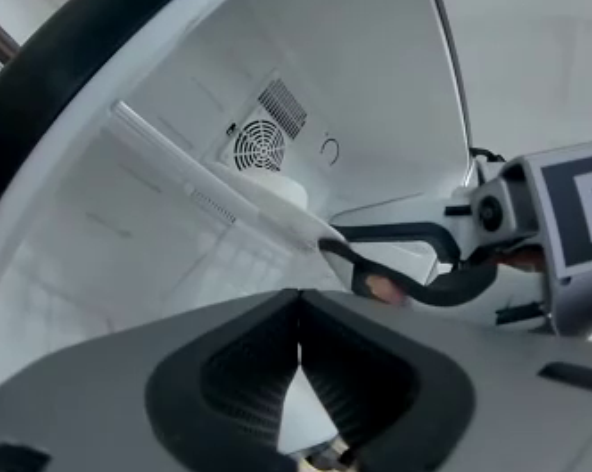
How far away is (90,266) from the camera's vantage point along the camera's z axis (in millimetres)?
252

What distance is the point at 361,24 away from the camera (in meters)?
0.213

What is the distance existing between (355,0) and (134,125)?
0.777ft

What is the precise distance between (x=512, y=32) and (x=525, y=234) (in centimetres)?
310.4

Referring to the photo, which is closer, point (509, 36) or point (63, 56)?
point (63, 56)

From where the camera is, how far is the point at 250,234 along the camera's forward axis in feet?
1.266

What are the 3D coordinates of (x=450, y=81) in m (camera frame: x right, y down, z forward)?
(0.169, -0.156, 0.232)

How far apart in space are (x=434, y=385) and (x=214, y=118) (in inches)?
12.05

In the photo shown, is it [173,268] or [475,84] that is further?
[475,84]

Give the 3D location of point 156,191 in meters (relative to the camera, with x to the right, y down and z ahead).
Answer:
(-0.155, -0.044, 0.275)

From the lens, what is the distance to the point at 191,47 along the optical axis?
0.228m

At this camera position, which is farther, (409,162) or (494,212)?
(409,162)

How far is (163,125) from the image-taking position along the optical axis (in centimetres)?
24.5

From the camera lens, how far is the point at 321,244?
19.0cm

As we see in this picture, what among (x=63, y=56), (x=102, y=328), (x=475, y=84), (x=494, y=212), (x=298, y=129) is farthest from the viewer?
(x=475, y=84)

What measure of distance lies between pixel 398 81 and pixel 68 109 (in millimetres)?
315

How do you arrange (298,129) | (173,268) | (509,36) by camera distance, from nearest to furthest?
(173,268) → (298,129) → (509,36)

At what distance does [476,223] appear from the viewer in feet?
0.402

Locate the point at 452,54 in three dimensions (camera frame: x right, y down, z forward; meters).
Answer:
(0.164, -0.175, 0.210)

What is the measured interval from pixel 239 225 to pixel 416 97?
28.3cm

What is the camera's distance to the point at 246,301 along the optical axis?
0.103m

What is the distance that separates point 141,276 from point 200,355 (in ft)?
0.899

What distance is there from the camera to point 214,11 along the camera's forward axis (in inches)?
8.82
